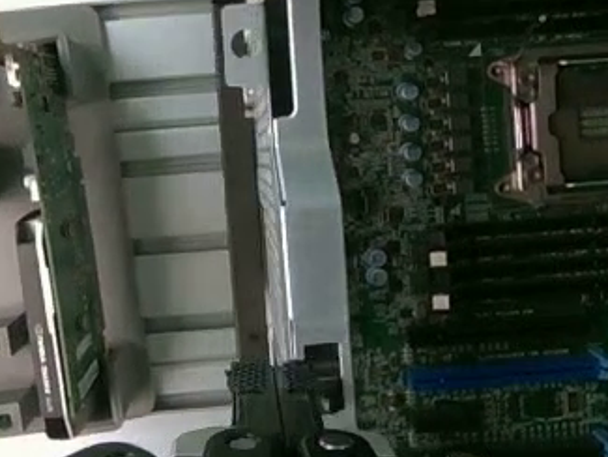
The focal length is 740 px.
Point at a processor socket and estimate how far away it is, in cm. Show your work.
Location: (599, 120)
Edge pixels: (589, 45), (601, 189)
Apparent size = √((601 - 589)² + (189 - 45)²) = 144 px
Real size ≈ 6.9 cm
Distance from the camera = focal length × real size / apparent size = 740 × 6.9 / 144 = 35.5 cm
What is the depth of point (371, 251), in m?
0.352
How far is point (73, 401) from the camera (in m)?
0.295
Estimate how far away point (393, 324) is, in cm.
35.4
